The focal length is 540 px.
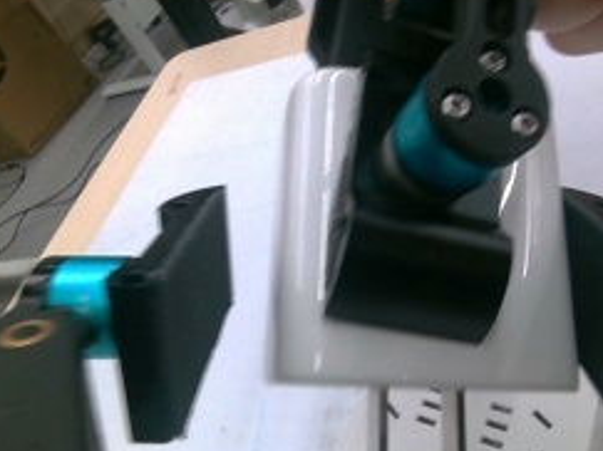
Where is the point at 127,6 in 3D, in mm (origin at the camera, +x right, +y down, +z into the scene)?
(-691, -879, 2192)

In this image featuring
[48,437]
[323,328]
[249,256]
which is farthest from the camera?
[249,256]

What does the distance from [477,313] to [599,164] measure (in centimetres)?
22.1

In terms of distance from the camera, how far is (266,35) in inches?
22.99

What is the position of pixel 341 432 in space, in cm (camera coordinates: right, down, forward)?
(1.8, 9.4, 24.5)

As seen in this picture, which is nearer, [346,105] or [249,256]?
[346,105]

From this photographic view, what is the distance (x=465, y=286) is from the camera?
100mm

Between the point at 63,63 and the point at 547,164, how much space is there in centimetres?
274.5

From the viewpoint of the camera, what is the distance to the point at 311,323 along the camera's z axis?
0.112 m

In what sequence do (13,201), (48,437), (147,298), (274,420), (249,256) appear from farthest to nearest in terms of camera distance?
(13,201) → (249,256) → (274,420) → (147,298) → (48,437)

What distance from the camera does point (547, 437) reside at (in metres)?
0.179

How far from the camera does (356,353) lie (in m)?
0.110

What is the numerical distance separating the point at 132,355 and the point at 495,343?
6.1 centimetres

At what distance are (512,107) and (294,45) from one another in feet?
1.538

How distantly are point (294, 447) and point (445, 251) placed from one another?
0.600 ft

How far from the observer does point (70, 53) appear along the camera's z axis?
2.534m

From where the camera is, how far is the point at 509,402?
192 millimetres

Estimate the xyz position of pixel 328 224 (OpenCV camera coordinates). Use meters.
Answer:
(0.006, 0.000, 0.115)

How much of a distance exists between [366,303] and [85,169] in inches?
83.51

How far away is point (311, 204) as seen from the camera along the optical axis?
11.8 centimetres

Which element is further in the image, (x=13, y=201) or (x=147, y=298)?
(x=13, y=201)

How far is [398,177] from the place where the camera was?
0.101 m

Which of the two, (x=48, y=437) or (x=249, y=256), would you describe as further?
(x=249, y=256)
